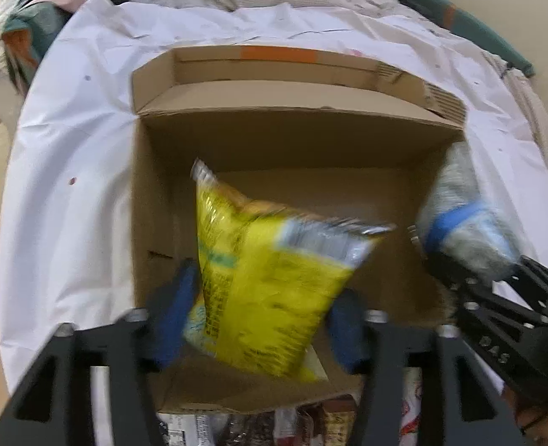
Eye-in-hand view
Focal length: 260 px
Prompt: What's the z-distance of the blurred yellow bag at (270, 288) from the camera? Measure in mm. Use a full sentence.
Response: The camera is separated from the blurred yellow bag at (270, 288) by 95 mm.

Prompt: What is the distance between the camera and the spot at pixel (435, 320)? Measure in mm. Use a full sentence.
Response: The depth at the spot at pixel (435, 320) is 217 mm.

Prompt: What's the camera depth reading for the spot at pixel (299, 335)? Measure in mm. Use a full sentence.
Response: Seen from the camera, the spot at pixel (299, 335) lies at a depth of 97 mm.

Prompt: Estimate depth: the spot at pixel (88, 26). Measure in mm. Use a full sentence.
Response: Seen from the camera, the spot at pixel (88, 26) lies at a depth of 258 mm.

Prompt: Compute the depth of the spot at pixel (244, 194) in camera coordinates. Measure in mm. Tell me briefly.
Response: The spot at pixel (244, 194) sits 240 mm from the camera.

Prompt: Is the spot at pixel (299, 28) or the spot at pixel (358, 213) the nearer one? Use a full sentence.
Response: The nearer to the camera, of the spot at pixel (299, 28) and the spot at pixel (358, 213), is the spot at pixel (358, 213).

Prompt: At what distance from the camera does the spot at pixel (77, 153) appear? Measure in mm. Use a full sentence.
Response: Seen from the camera, the spot at pixel (77, 153) lies at a depth of 254 mm.

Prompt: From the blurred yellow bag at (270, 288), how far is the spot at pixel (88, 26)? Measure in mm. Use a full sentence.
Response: A string stretched from the blurred yellow bag at (270, 288) to the spot at pixel (88, 26) would measure 502 mm.

